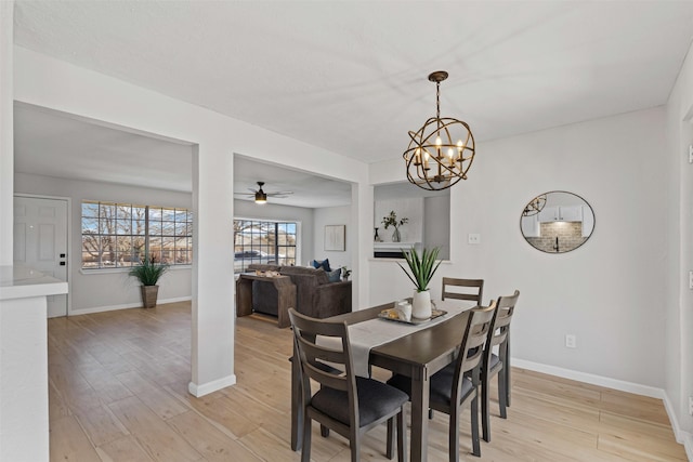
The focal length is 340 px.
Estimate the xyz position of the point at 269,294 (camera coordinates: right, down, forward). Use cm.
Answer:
(-127, 105, 555)

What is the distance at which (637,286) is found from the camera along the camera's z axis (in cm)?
292

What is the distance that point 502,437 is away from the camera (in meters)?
2.24

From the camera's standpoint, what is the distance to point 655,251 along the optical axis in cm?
285

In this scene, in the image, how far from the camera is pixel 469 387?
6.72 ft

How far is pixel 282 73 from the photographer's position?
2.31 m

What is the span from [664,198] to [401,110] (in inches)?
91.0

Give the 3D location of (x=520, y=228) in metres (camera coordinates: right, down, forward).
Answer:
(1.82, -0.02, 3.54)

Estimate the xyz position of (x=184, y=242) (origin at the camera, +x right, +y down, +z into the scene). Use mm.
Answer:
(-3485, 256, 7301)

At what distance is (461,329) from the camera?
222 cm

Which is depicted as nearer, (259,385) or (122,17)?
(122,17)

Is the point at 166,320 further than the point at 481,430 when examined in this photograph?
Yes

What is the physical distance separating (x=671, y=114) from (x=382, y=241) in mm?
5469

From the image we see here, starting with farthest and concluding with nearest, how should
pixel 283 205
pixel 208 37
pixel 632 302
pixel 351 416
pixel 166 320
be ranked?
pixel 283 205, pixel 166 320, pixel 632 302, pixel 208 37, pixel 351 416

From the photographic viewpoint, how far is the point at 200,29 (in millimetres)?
1834

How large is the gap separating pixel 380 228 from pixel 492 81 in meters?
5.43

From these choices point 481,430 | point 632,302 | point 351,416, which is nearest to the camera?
point 351,416

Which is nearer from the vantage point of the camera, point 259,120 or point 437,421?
point 437,421

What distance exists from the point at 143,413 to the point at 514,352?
3.43 m

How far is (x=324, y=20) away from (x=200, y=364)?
270 centimetres

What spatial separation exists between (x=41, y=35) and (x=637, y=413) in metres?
4.67

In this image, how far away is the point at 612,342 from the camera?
3.03 metres

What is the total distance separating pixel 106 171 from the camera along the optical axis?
517 cm
